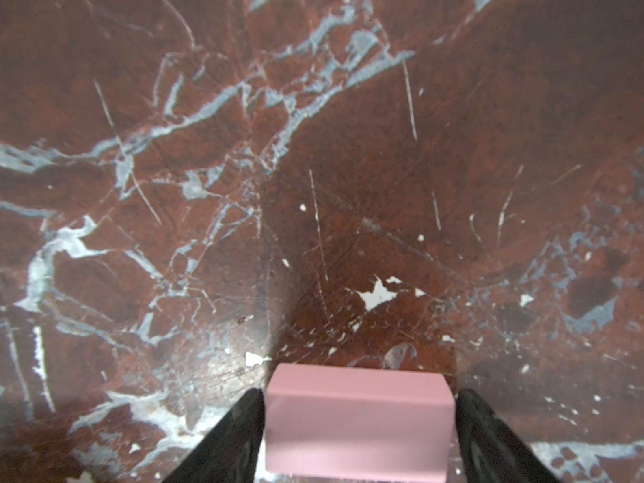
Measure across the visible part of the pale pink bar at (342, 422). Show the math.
Actual size ~ 5.9 cm
Edges: (266, 417), (453, 430)
Apparent size = sqrt((453 - 266)**2 + (430 - 417)**2) = 187 px
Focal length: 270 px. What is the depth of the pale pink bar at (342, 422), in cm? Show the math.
Depth = focal length * actual size / apparent size = 270 * 5.9 / 187 = 8.5 cm
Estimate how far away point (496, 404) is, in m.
0.103
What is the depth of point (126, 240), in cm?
9.4
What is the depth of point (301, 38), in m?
0.083
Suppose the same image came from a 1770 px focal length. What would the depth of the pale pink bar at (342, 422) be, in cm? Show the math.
Depth = focal length * actual size / apparent size = 1770 * 5.9 / 187 = 55.8 cm
